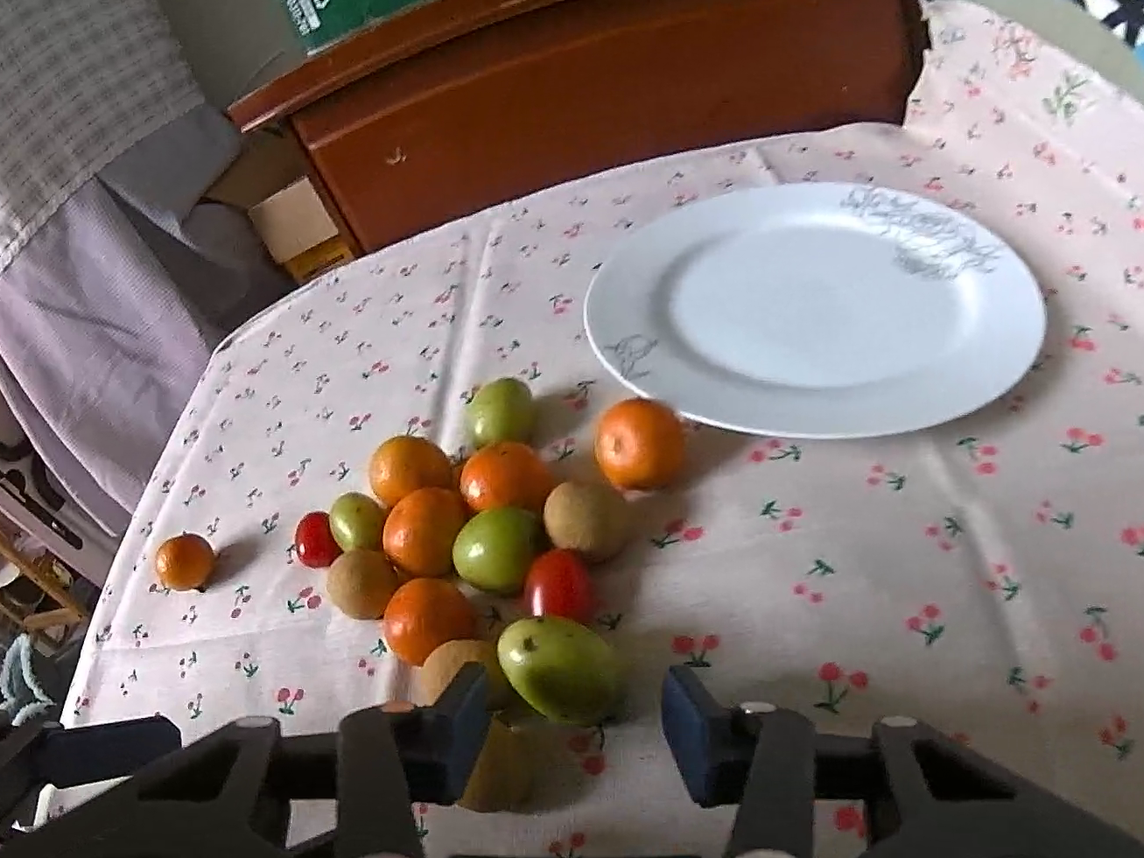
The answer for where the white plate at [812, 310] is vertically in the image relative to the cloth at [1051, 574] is up.
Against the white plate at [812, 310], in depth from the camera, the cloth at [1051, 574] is closer.
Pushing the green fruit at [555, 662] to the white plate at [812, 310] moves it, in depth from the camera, farther
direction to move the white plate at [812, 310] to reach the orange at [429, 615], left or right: left
